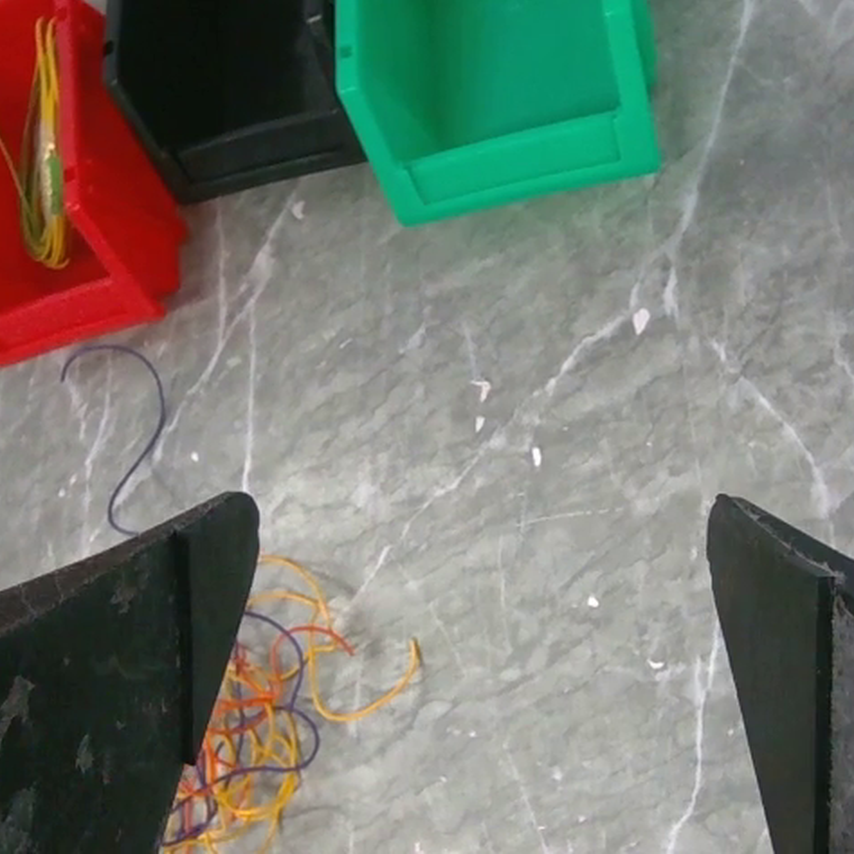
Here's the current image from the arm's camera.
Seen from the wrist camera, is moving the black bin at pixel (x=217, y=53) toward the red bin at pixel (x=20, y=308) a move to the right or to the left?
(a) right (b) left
(b)
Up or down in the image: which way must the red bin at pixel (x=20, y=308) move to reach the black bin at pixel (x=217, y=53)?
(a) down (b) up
(b)
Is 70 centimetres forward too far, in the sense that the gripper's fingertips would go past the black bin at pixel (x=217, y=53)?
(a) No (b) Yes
(b)
